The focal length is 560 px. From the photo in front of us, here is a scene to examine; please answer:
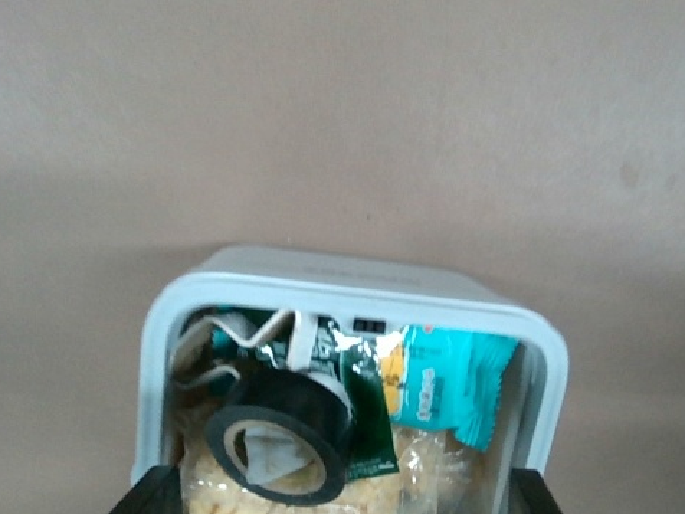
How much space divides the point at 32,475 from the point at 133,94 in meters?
0.216

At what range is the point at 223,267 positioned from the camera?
0.670 feet

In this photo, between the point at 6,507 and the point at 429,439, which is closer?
the point at 429,439

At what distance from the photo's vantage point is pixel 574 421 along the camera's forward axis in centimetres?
32.4

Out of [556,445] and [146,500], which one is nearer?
[146,500]

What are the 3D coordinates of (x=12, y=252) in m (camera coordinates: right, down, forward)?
(-0.168, -0.002, 0.296)

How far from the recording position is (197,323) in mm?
192

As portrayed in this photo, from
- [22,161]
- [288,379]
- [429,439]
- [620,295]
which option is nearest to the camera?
[288,379]

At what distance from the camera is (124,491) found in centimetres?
31.7

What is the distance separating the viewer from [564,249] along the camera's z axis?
0.308 metres

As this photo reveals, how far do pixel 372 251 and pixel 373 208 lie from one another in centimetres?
2.3

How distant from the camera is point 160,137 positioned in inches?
11.44

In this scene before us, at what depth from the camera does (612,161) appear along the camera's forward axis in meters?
0.302

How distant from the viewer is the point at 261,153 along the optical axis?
0.294 m

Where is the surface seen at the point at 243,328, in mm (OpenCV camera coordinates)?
(-35, 26, 202)

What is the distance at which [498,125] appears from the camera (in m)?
0.297

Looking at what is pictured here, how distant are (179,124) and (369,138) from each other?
0.315ft

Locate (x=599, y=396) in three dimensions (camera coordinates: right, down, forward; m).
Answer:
(0.156, 0.084, 0.322)

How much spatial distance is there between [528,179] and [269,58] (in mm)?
149

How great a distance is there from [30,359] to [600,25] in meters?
0.350

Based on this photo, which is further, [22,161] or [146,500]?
[22,161]

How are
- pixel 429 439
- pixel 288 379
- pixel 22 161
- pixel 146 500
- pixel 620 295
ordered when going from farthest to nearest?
pixel 620 295 > pixel 22 161 > pixel 429 439 > pixel 288 379 > pixel 146 500

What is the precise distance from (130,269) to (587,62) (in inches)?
10.44
